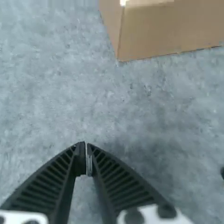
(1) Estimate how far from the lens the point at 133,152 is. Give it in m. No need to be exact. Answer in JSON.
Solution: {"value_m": 0.18}
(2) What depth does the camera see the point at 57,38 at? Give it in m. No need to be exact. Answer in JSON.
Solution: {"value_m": 0.24}
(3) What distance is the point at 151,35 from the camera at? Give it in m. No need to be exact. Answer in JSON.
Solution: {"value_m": 0.20}
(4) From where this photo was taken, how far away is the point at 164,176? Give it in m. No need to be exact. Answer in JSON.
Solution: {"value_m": 0.17}
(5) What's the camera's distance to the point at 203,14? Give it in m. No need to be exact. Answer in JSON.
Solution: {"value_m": 0.20}
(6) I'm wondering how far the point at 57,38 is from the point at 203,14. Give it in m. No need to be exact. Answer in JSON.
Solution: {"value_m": 0.15}
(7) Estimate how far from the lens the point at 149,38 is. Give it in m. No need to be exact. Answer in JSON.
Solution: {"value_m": 0.20}
